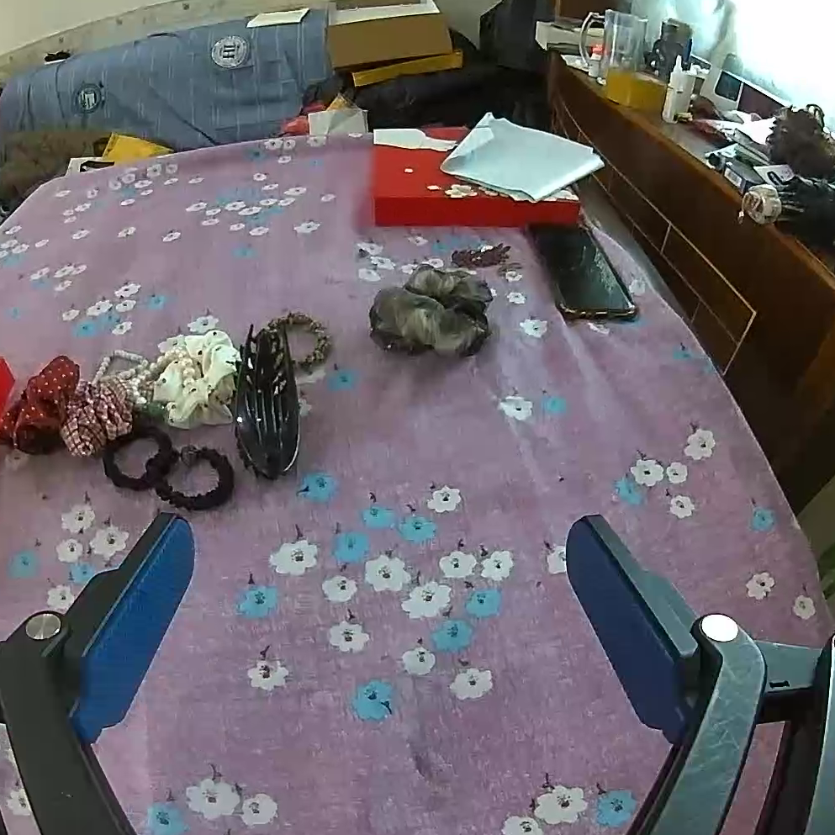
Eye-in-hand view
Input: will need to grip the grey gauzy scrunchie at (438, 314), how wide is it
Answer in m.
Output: 0.087 m
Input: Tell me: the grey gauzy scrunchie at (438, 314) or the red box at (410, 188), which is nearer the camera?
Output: the grey gauzy scrunchie
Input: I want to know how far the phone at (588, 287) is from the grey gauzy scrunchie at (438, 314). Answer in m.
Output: 0.193 m
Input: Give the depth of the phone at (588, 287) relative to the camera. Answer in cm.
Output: 46.4 cm
